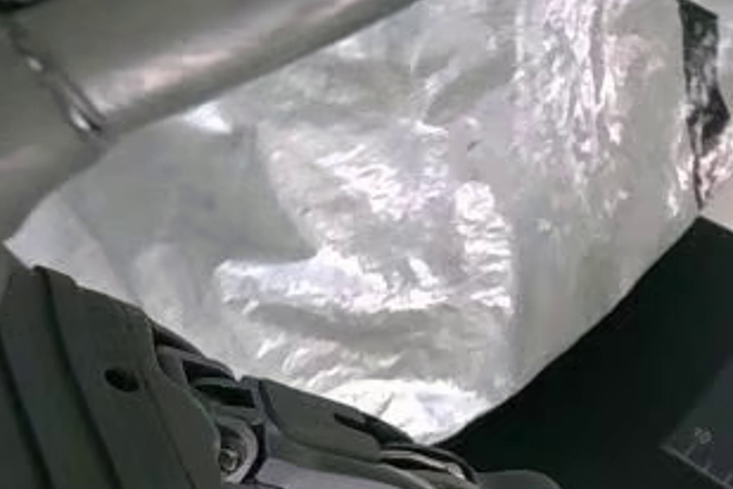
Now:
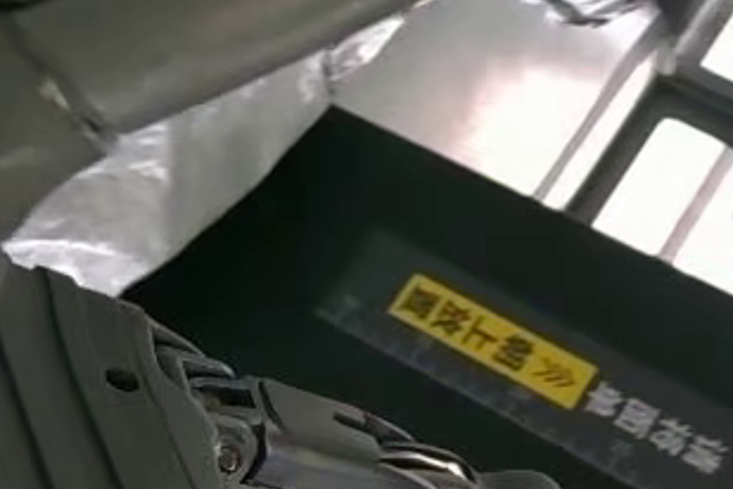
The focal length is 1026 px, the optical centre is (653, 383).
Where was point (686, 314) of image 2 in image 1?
out of view
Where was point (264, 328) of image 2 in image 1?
[608, 461]
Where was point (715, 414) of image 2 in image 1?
out of view
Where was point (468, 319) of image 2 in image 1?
out of view
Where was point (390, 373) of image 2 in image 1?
out of view
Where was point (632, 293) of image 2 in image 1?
out of view
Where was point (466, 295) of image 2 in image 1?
out of view
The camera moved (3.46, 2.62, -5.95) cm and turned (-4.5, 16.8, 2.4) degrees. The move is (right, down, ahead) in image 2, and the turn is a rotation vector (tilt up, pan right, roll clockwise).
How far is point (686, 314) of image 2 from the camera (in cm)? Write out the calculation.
Match in image 1: out of view, so can't triangulate
Depth by eye ≈ 42.6 cm
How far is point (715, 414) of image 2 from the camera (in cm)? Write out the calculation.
Match in image 1: out of view, so can't triangulate
Depth by eye ≈ 41.0 cm
